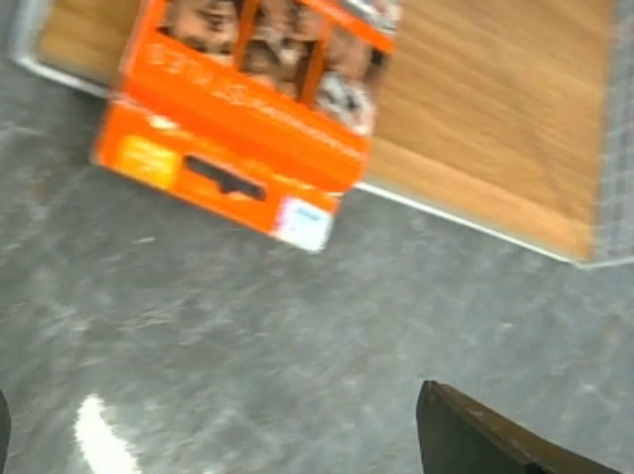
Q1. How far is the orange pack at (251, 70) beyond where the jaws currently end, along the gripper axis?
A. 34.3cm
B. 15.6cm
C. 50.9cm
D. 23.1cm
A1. B

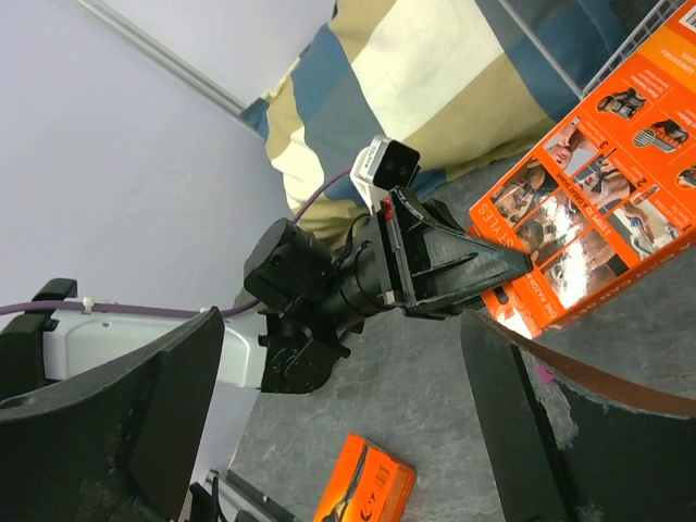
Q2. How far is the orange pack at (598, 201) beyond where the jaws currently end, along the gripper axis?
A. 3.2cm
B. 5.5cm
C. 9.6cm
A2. C

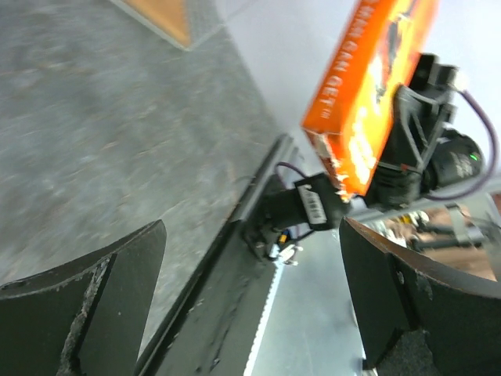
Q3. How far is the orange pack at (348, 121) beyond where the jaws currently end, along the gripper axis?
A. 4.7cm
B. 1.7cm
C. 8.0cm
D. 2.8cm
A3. A

